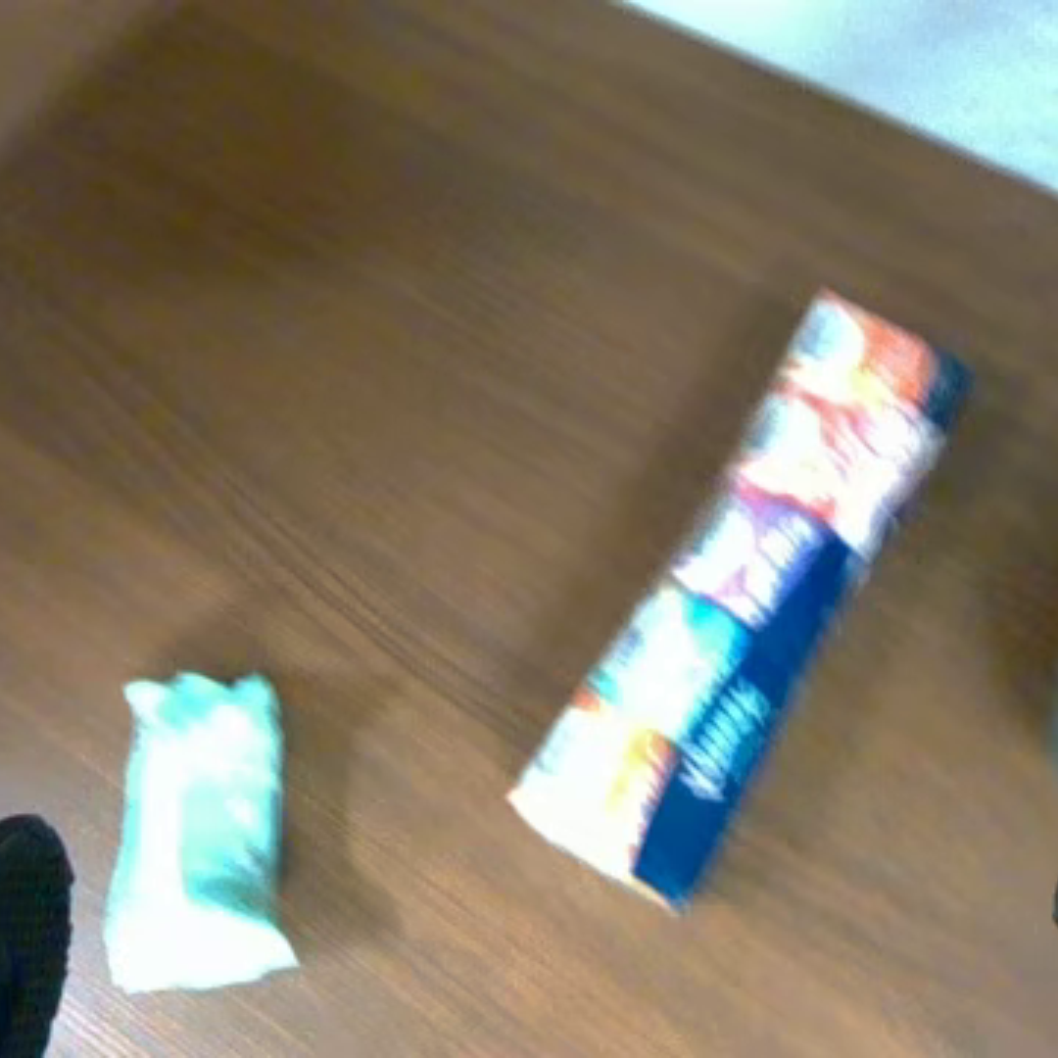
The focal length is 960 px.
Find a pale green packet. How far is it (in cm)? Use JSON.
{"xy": [192, 936], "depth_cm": 34.2}
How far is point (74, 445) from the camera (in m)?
0.469
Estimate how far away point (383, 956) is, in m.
0.380
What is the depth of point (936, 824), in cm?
40.0
